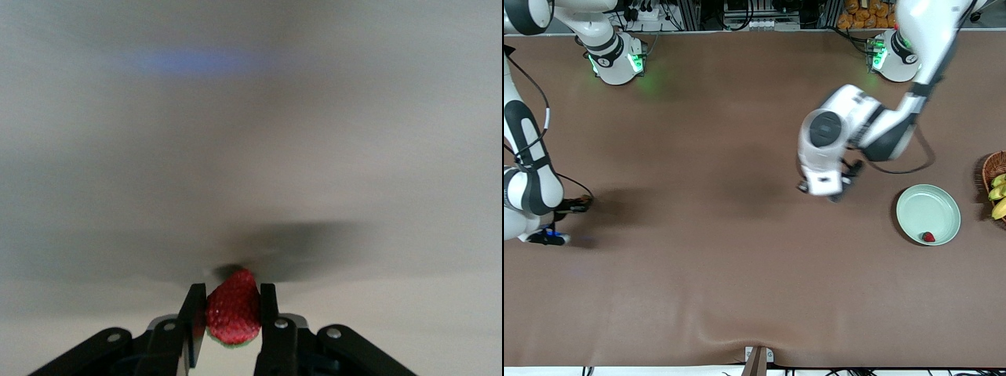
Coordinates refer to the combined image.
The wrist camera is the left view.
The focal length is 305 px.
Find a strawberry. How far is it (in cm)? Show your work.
Pixel: (233, 307)
Opposite edges: (231, 276), (235, 346)
Apparent size = √((235 - 231)² + (346 - 276)²) = 70 px
Actual size ≈ 3.3 cm
Depth = focal length × actual size / apparent size = 305 × 3.3 / 70 = 14.4 cm
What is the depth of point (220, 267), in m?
0.16
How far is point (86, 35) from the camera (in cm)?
9.7
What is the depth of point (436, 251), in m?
0.14
